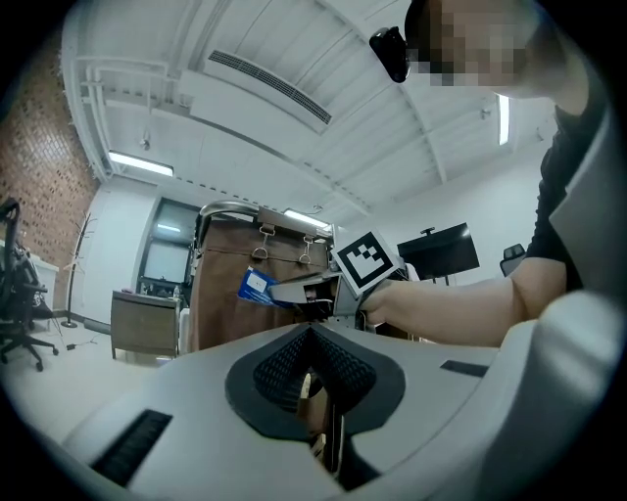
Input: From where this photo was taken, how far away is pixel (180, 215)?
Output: 101.0 inches
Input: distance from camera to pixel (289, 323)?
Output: 9.2 inches
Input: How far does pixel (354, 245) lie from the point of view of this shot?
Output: 6.9 inches
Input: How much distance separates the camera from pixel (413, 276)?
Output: 36.5 inches
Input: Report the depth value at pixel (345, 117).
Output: 64.3 inches
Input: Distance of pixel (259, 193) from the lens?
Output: 118.6 inches
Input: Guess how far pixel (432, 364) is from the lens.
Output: 1.7 inches
